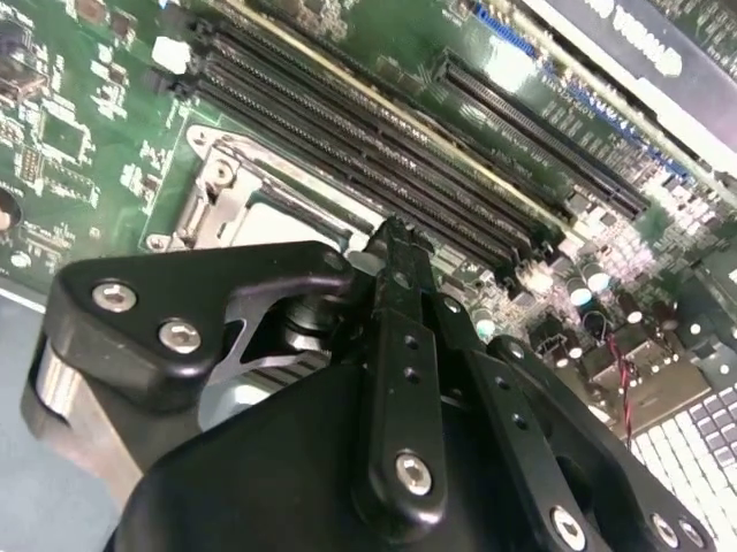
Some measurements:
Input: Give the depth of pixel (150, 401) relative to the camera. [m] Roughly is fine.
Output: 0.07 m or so.
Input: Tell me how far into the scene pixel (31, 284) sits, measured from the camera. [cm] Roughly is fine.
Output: I'd say 22 cm.
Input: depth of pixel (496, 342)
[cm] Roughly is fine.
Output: 12 cm or so.
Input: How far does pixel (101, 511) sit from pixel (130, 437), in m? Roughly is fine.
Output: The distance is about 0.15 m.
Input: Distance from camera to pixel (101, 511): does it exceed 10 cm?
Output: Yep
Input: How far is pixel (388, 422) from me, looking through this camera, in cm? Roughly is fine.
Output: Depth: 7 cm.
